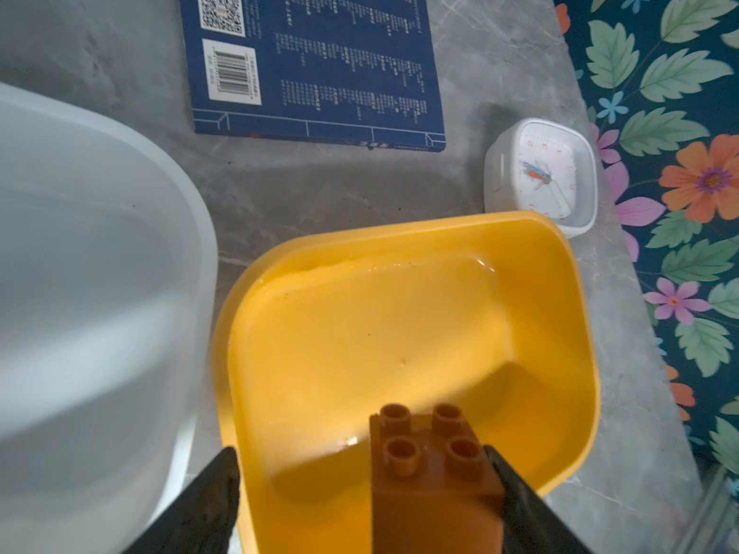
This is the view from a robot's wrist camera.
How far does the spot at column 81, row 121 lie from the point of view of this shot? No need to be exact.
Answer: Close to 11 cm.
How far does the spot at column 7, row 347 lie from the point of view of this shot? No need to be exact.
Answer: Close to 14 cm.
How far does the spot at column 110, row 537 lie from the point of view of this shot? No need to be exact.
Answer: Close to 15 cm.
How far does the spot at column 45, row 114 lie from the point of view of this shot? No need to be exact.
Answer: Close to 11 cm.
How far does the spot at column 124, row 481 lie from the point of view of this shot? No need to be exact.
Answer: Close to 16 cm.
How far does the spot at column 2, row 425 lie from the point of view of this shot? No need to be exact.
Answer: Close to 14 cm.
